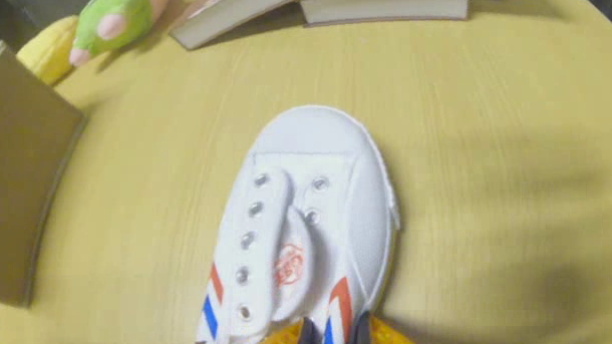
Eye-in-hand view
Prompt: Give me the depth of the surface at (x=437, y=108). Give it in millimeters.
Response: 220 millimeters

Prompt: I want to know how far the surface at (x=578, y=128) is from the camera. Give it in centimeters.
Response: 17.9 centimeters

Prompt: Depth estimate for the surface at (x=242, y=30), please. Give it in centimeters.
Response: 34.5 centimeters

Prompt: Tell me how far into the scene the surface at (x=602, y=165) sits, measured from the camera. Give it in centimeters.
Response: 16.0 centimeters

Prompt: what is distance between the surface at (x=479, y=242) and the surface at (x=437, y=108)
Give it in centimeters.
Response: 11.3 centimeters

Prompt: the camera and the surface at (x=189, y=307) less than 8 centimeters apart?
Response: No

